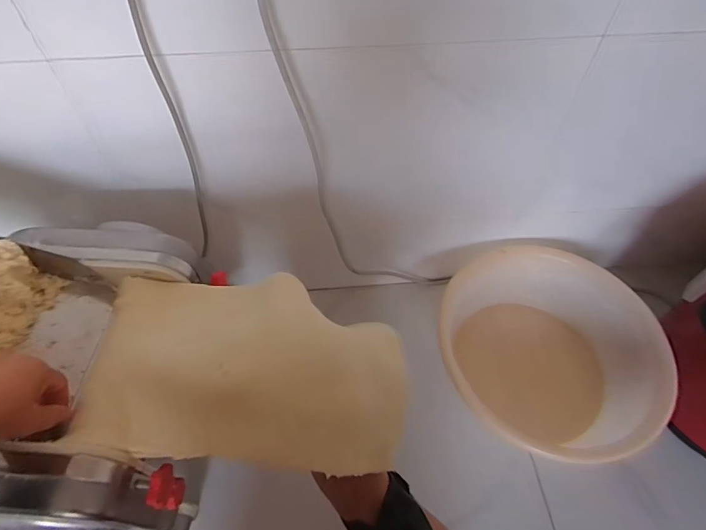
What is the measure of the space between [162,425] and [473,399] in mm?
411

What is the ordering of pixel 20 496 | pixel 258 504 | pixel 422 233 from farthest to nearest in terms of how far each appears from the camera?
pixel 422 233 → pixel 258 504 → pixel 20 496

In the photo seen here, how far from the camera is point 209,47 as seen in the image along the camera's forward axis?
0.511 meters

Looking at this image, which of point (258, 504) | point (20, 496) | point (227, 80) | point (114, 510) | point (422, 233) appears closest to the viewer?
point (20, 496)

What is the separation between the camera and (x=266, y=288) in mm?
434

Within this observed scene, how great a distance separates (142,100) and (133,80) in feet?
0.071

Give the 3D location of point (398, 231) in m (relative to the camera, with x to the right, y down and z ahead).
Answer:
(0.081, -0.060, 0.771)

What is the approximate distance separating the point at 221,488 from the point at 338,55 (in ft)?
2.276

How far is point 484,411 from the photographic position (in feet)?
1.991

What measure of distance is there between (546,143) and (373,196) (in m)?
0.283

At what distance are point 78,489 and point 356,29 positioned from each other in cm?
69.8

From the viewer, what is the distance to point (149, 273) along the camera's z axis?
474mm

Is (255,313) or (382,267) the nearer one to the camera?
(255,313)

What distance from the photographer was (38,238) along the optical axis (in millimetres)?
485

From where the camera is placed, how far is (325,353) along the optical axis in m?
0.359

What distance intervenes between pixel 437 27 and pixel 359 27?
140 millimetres

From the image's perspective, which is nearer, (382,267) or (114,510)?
(114,510)

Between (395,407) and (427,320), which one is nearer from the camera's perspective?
(395,407)

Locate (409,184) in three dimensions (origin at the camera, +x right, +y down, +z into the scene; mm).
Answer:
(95, -136, 735)

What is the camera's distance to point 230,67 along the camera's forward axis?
541 millimetres

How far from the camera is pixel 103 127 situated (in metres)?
0.527

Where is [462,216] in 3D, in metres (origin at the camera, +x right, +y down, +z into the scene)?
(0.183, -0.082, 0.728)

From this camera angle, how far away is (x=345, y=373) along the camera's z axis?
0.352 meters
